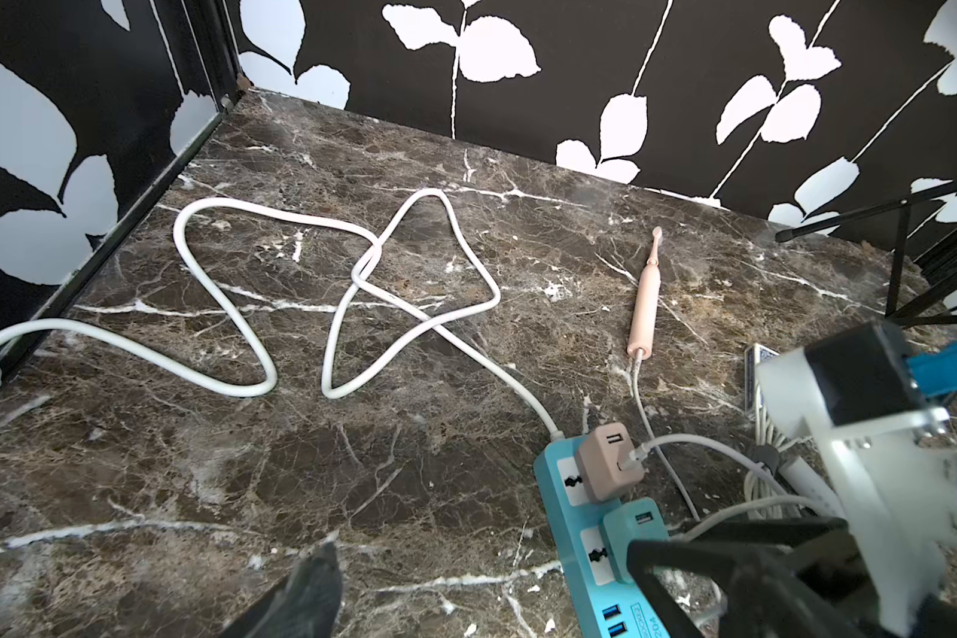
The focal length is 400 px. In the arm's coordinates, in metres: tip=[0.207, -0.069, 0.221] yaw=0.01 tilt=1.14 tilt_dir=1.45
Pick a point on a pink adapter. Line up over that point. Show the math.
Pink adapter: at (607, 460)
Going straight down, the gripper lands at: (440, 632)
Offset right in the picture ~ 0.094 m
Offset up in the picture ~ 0.087 m
Picture right, in the arm's axes = (cos(yaw), sin(yaw)) = (cos(0.01), sin(0.01)) = (1.000, 0.010)
Picture up, in the arm's axes = (-sin(yaw), cos(yaw)) = (-0.010, 1.000)
Move = offset right * picture right + offset up * picture up = 0.094 * (1.000, 0.010) + 0.087 * (-0.010, 1.000) = (0.093, 0.088) m
Goal = tip + move = (0.207, -0.069) + (0.093, 0.088) = (0.300, 0.019) m
Distance to move = sqrt(0.093**2 + 0.088**2) = 0.128 m
Lined up before the move (within 0.02 m)? 0.128 >= 0.02, so no
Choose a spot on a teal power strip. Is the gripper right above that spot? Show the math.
Teal power strip: at (616, 619)
Going straight down, the gripper lands at: (440, 632)
Offset right in the picture ~ 0.109 m
Offset up in the picture ~ 0.006 m
Picture right, in the arm's axes = (cos(yaw), sin(yaw)) = (cos(0.01), sin(0.01)) = (1.000, 0.010)
Picture up, in the arm's axes = (-sin(yaw), cos(yaw)) = (-0.010, 1.000)
Move = offset right * picture right + offset up * picture up = 0.109 * (1.000, 0.010) + 0.006 * (-0.010, 1.000) = (0.109, 0.007) m
Goal = tip + move = (0.207, -0.069) + (0.109, 0.007) = (0.316, -0.062) m
Distance to move = sqrt(0.109**2 + 0.007**2) = 0.109 m
Lined up (within 0.02 m)? 0.109 >= 0.02, so no
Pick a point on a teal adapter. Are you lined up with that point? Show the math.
Teal adapter: at (626, 523)
Going straight down, the gripper lands at: (440, 632)
Offset right in the picture ~ 0.103 m
Offset up in the picture ~ 0.050 m
Picture right, in the arm's axes = (cos(yaw), sin(yaw)) = (cos(0.01), sin(0.01)) = (1.000, 0.010)
Picture up, in the arm's axes = (-sin(yaw), cos(yaw)) = (-0.010, 1.000)
Move = offset right * picture right + offset up * picture up = 0.103 * (1.000, 0.010) + 0.050 * (-0.010, 1.000) = (0.102, 0.051) m
Goal = tip + move = (0.207, -0.069) + (0.102, 0.051) = (0.309, -0.018) m
Distance to move = sqrt(0.102**2 + 0.051**2) = 0.114 m
Lined up (within 0.02 m)? 0.114 >= 0.02, so no
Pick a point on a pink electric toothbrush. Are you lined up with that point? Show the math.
Pink electric toothbrush: at (643, 302)
Going straight down, the gripper lands at: (440, 632)
Offset right in the picture ~ 0.191 m
Offset up in the picture ~ 0.292 m
Picture right, in the arm's axes = (cos(yaw), sin(yaw)) = (cos(0.01), sin(0.01)) = (1.000, 0.010)
Picture up, in the arm's axes = (-sin(yaw), cos(yaw)) = (-0.010, 1.000)
Move = offset right * picture right + offset up * picture up = 0.191 * (1.000, 0.010) + 0.292 * (-0.010, 1.000) = (0.188, 0.294) m
Goal = tip + move = (0.207, -0.069) + (0.188, 0.294) = (0.395, 0.225) m
Distance to move = sqrt(0.188**2 + 0.294**2) = 0.349 m
Lined up (within 0.02 m)? 0.349 >= 0.02, so no
